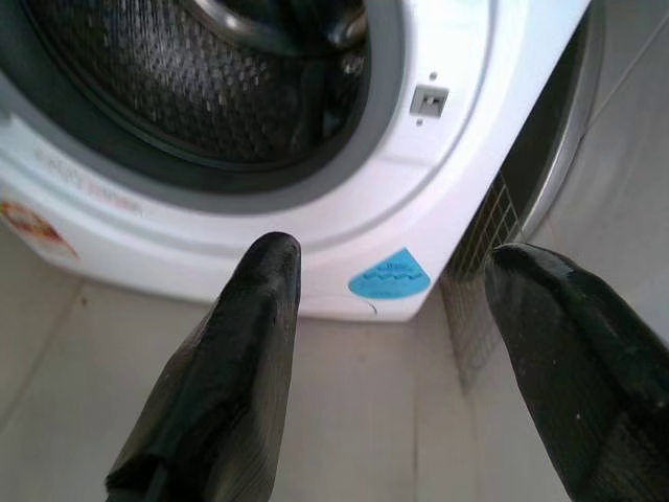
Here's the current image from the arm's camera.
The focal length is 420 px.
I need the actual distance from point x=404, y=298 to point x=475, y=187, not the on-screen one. ~231 mm
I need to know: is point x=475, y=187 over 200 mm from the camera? yes
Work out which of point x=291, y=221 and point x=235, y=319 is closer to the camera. point x=235, y=319
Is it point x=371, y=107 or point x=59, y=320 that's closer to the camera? point x=371, y=107
